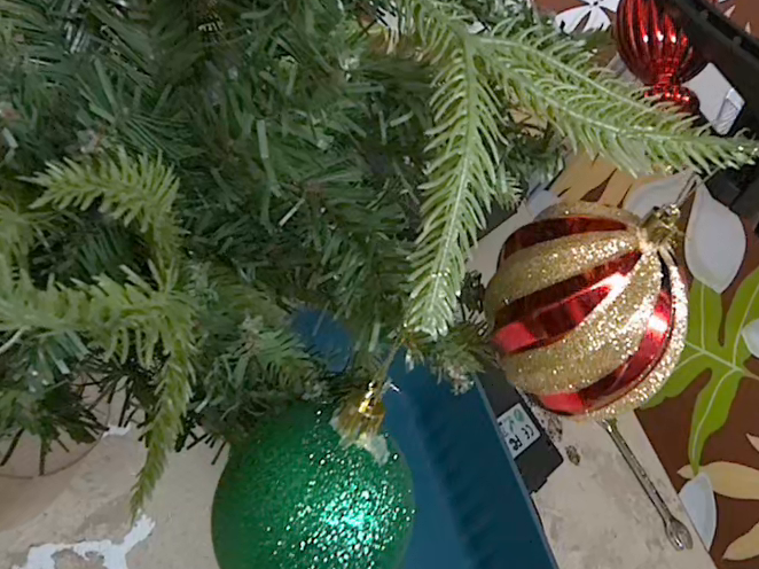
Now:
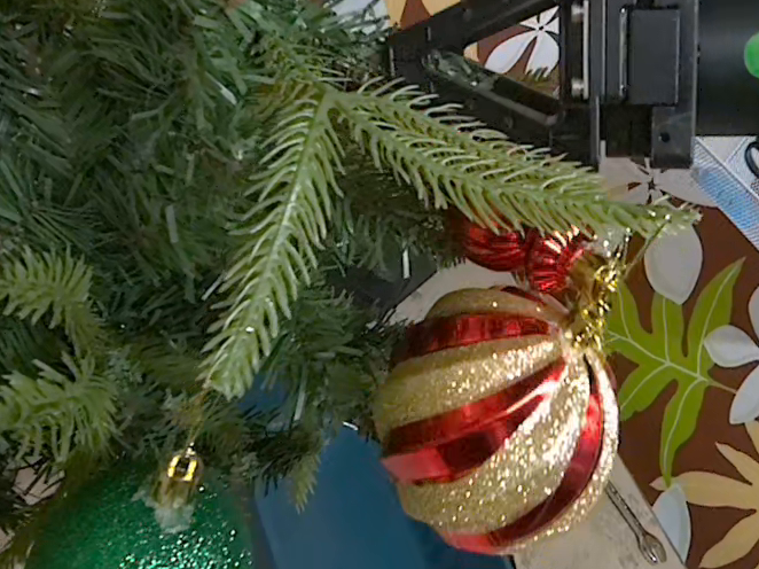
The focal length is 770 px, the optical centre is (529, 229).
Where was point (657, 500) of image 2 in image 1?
[684, 488]
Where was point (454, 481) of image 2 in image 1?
moved
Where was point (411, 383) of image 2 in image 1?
moved
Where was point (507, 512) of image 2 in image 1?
moved
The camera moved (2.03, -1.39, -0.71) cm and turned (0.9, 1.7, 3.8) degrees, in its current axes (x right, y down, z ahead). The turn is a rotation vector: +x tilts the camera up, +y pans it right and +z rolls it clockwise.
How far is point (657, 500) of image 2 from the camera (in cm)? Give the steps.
Same point in image 1: (684, 488)
Lens distortion: small, but non-square pixels can throw off triangulation
Estimated depth ≈ 86.9 cm
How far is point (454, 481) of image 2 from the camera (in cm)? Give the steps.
Same point in image 1: it moved, so can't triangulate
Estimated depth ≈ 23.0 cm
